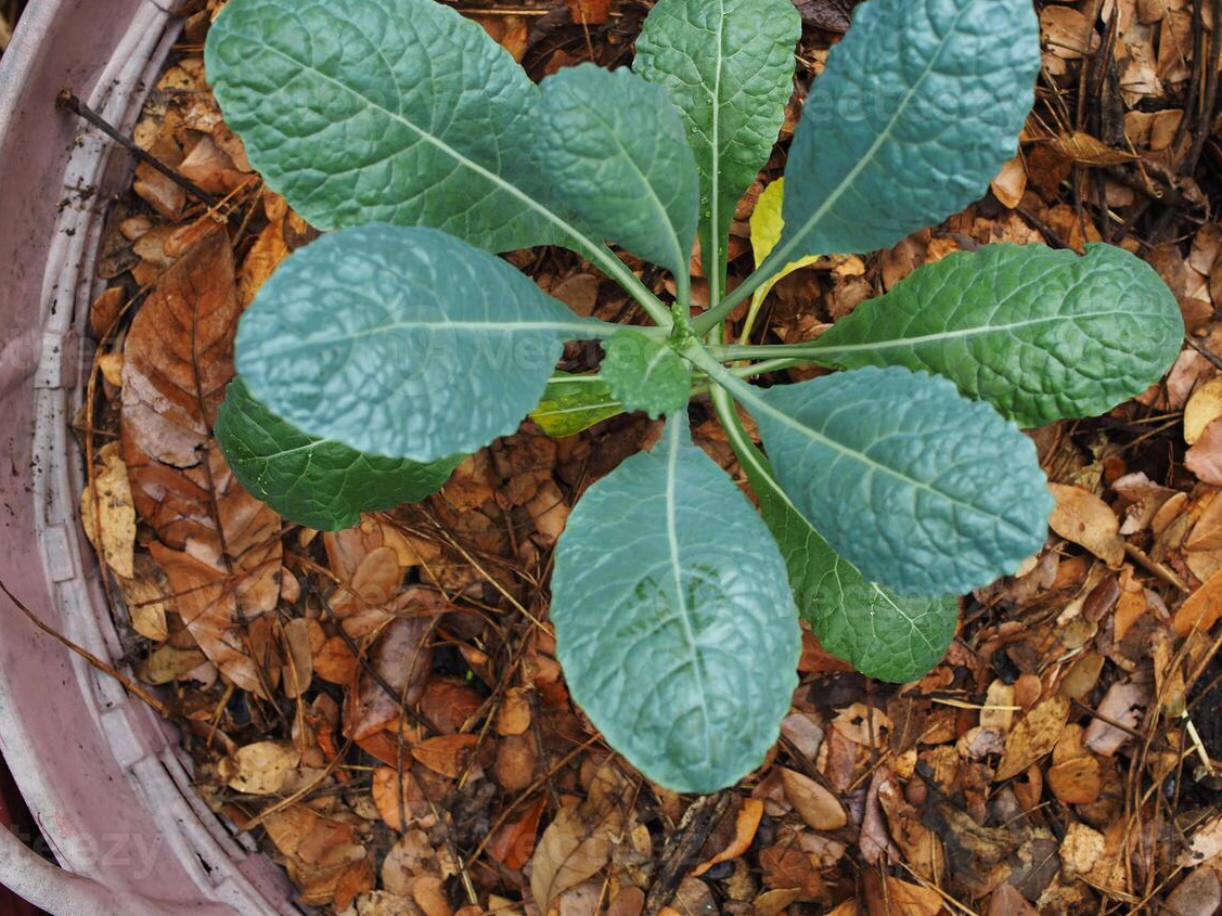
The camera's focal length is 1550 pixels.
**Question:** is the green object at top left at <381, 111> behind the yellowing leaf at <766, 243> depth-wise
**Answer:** No

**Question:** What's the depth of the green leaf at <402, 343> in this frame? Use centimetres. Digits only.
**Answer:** 34.3

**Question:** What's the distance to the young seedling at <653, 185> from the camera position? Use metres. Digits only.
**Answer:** 0.380

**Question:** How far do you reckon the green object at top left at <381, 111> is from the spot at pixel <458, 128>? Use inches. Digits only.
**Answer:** 0.8

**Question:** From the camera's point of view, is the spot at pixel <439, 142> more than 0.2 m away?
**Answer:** Yes

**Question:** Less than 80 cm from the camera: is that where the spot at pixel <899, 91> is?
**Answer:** Yes

